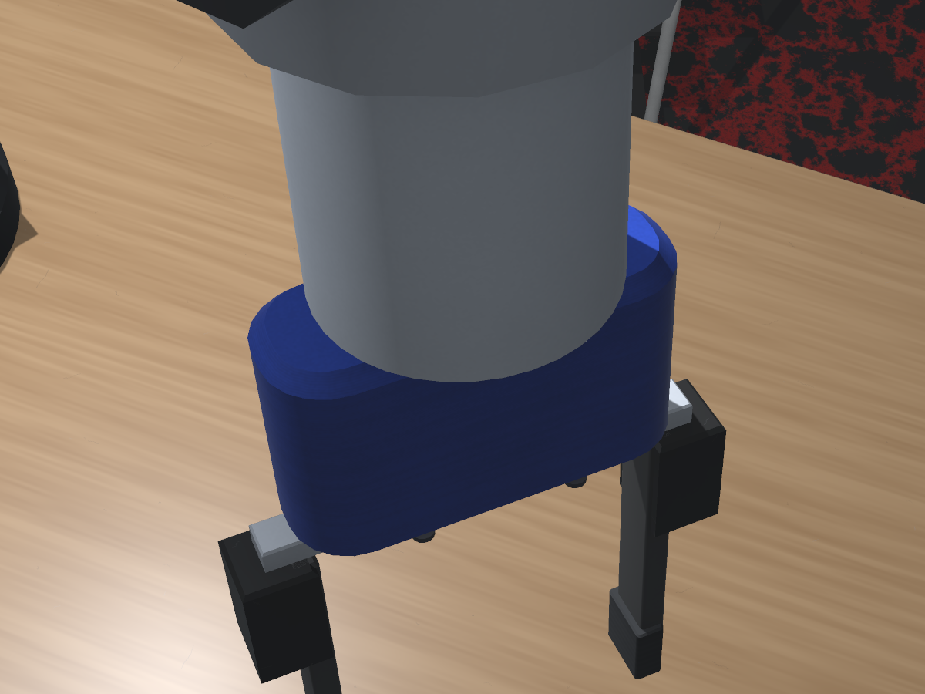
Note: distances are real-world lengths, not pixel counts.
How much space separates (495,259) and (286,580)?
0.098 m

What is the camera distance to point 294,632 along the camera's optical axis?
0.331 meters

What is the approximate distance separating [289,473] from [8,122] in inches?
23.26

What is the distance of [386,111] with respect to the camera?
0.236 meters

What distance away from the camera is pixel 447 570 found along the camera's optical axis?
0.709 metres

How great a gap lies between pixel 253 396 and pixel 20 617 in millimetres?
146

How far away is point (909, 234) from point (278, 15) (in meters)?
0.644

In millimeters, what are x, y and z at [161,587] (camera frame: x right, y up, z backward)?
(-133, -106, -700)

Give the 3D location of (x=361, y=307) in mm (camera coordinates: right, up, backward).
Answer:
(-17, 7, -269)

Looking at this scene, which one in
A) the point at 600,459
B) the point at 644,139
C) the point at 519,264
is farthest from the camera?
the point at 644,139

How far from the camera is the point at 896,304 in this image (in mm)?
791

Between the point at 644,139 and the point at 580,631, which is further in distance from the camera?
the point at 644,139

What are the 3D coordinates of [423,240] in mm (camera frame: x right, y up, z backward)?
(-6, 17, -252)

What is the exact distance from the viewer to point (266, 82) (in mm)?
856

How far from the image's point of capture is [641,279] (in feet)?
0.974

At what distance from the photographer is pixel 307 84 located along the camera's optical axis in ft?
0.794

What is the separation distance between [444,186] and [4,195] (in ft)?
1.882

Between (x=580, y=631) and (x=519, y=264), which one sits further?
(x=580, y=631)

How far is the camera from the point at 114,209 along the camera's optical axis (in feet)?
2.653

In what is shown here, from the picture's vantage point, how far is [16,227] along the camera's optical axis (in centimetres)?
79.3

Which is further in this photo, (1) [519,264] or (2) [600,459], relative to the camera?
(2) [600,459]

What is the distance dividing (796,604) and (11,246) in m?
0.415

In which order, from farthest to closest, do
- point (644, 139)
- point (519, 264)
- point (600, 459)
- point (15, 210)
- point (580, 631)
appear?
point (644, 139), point (15, 210), point (580, 631), point (600, 459), point (519, 264)
